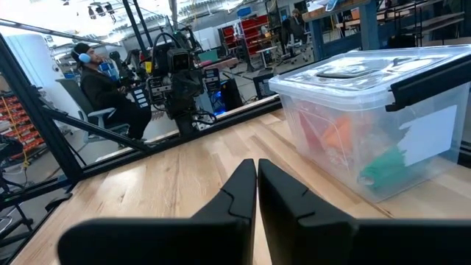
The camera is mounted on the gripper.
Operator: Must the jaws be moved left so they line up with the green bandage located at 383,168? Reply YES or NO.
Robot: NO
Operator: What's the forward offset of the green bandage located at 383,168 from the fingertips along the tool axis?
Robot: Approx. 175 millimetres
